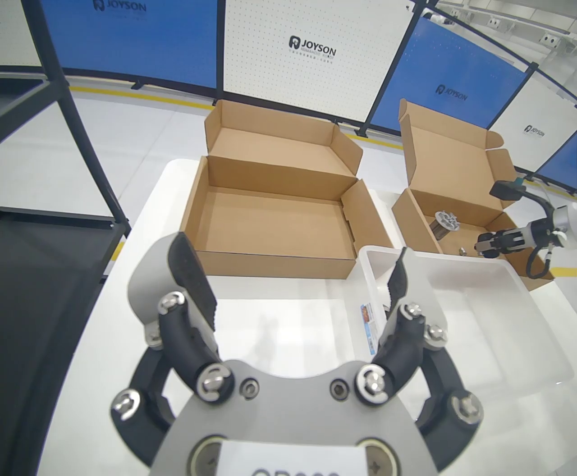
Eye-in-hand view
Input: Can you see whether the tray at (473, 315) or the point at (190, 129) is farther from the camera?
Output: My answer is the point at (190, 129).
Input: The point at (440, 144) and the tray at (473, 315): distance (mm)?
Output: 434 mm or so.
Input: quick q: the point at (254, 77) farther from cam than the point at (473, 120)? (yes/no)
Output: no
Input: How far back from the lens is the point at (440, 144) (mm)?
Output: I'd estimate 557 mm.
Input: how far is the point at (473, 120) from the point at (254, 77) in real life
Answer in mm.
Output: About 2367 mm apart.
